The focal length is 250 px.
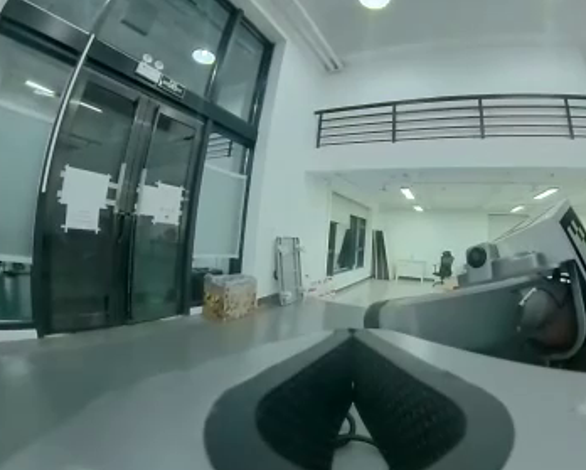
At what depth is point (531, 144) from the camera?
8.002 feet

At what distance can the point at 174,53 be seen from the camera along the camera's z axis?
271.4cm

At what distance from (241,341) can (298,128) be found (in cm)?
358.6

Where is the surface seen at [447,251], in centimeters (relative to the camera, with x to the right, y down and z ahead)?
(461.6, 60.6, 680.6)

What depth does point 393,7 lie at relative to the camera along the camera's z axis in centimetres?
304.0

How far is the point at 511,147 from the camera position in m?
2.619

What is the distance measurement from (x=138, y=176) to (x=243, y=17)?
3.131 m

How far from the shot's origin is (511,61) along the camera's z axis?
2.582 meters

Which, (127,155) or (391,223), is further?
(391,223)

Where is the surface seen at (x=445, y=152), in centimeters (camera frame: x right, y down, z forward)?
(224.1, -122.2, 320.1)

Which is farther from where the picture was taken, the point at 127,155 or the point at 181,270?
the point at 181,270

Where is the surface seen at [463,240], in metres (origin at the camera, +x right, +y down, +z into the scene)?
(5.104, 0.257, 6.579)

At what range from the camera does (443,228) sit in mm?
6956

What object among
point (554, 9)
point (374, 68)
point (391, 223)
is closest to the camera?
point (554, 9)

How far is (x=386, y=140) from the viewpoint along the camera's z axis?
12.566 feet

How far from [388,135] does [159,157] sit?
344.6 cm

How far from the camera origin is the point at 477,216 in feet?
20.854

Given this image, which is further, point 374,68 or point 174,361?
point 374,68

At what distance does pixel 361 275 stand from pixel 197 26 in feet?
23.164

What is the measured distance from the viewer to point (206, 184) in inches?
134.70

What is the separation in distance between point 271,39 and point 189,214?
3.437 metres

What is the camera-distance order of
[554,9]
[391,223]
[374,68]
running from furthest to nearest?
[391,223]
[374,68]
[554,9]

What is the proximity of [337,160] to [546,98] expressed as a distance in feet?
11.900
